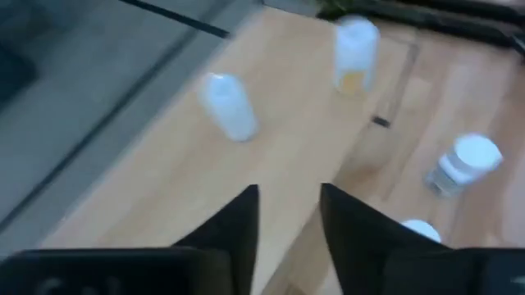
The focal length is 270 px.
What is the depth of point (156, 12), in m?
2.13
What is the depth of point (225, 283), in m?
0.06
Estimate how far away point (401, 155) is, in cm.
37.2
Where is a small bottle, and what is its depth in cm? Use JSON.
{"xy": [472, 158], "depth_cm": 26.9}
